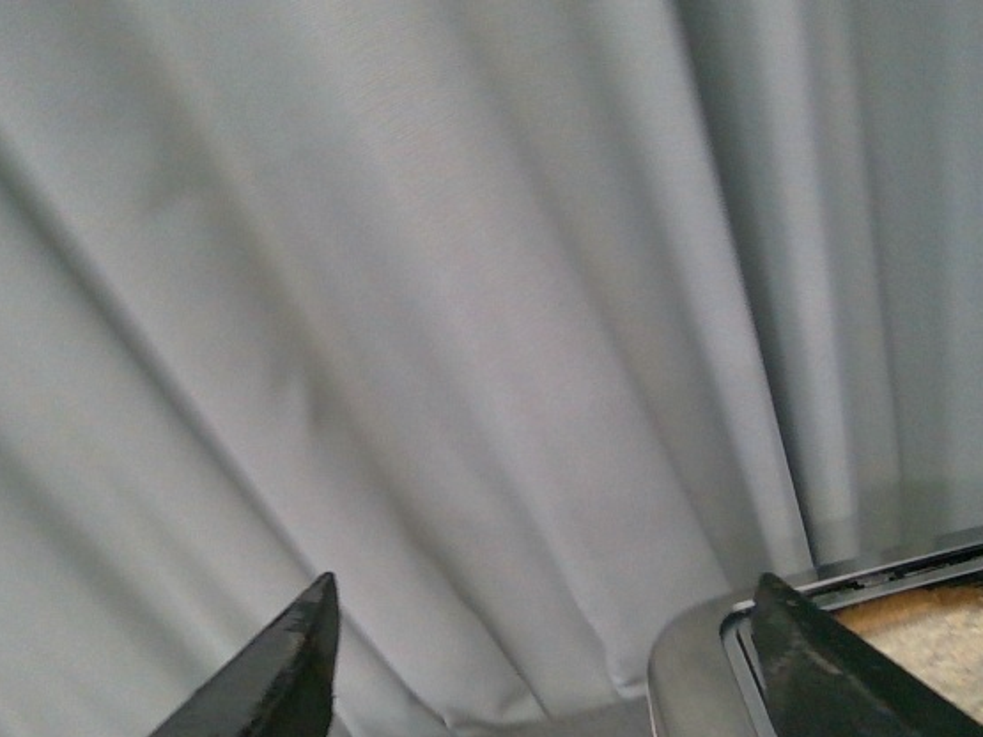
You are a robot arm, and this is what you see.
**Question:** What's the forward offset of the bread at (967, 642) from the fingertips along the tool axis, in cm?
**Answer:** about 11.8 cm

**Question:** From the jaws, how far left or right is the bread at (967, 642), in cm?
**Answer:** 18.1 cm to the right

